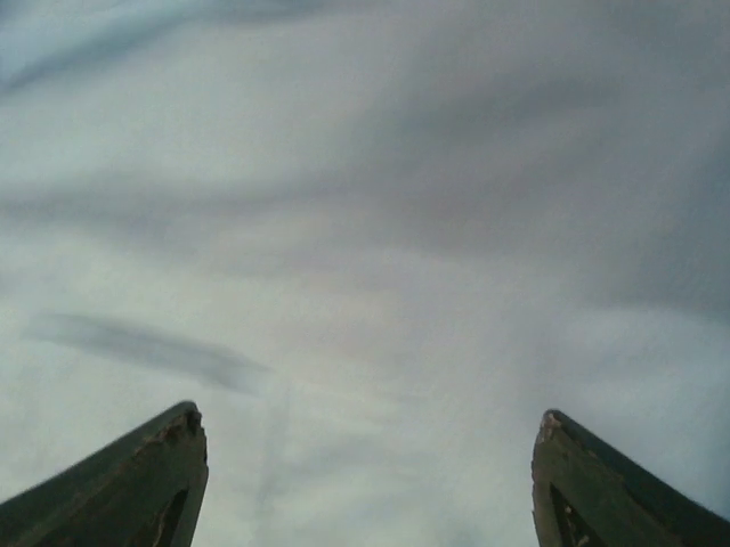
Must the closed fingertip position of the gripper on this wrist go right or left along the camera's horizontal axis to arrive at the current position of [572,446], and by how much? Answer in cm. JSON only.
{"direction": "right", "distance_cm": 3.5}

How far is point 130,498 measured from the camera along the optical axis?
2.69 inches

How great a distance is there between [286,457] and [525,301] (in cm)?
9.7

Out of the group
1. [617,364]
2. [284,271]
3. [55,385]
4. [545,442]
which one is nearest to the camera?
[545,442]

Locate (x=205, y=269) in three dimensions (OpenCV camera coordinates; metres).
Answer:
(-0.056, -0.001, 0.157)

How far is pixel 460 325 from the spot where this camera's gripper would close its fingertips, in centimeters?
4.8

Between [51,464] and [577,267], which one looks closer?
[577,267]

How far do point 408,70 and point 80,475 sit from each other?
12.0 centimetres

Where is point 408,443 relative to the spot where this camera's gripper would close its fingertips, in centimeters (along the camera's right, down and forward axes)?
(1.3, 2.2, 4.6)

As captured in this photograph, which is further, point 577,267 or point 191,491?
point 577,267

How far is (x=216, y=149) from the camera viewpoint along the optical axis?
151 mm

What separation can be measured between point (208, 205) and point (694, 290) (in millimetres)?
147

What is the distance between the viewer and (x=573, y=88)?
114 millimetres

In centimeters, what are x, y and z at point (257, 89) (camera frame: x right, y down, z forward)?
(-3.5, -5.8, 14.3)

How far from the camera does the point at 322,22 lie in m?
0.133

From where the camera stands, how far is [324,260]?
5.63 inches

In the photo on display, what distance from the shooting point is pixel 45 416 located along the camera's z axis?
0.623 feet

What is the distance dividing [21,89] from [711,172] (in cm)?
23.2

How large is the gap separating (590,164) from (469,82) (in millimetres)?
39

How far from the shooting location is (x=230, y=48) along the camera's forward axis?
0.144 metres

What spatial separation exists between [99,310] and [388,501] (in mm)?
130

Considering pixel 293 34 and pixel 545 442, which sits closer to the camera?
pixel 545 442

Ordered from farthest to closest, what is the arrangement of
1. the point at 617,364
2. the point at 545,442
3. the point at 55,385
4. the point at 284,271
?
the point at 55,385
the point at 284,271
the point at 617,364
the point at 545,442

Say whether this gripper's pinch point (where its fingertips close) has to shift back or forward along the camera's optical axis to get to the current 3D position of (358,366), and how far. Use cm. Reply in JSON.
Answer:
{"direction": "forward", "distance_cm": 4.8}

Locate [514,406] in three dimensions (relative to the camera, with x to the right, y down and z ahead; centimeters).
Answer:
(4.4, 3.9, 12.9)

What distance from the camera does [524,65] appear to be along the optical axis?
0.117 metres

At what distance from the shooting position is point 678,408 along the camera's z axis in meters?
0.116
